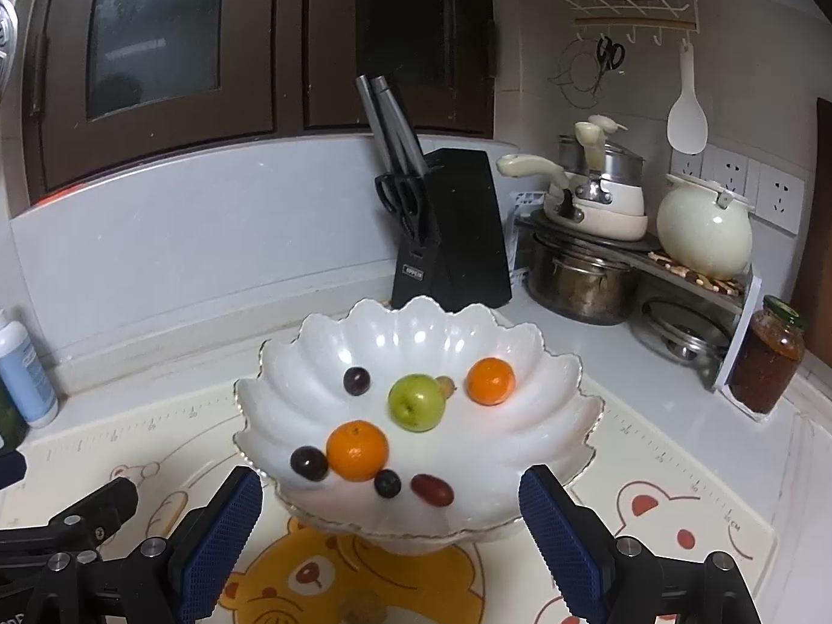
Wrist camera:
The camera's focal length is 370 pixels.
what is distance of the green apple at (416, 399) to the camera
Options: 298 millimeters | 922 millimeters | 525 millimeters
298 millimeters
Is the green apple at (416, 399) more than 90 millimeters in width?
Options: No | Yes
No
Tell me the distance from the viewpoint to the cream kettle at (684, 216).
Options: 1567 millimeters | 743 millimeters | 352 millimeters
352 millimeters
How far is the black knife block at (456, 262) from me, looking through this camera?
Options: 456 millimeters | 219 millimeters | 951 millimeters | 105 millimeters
456 millimeters
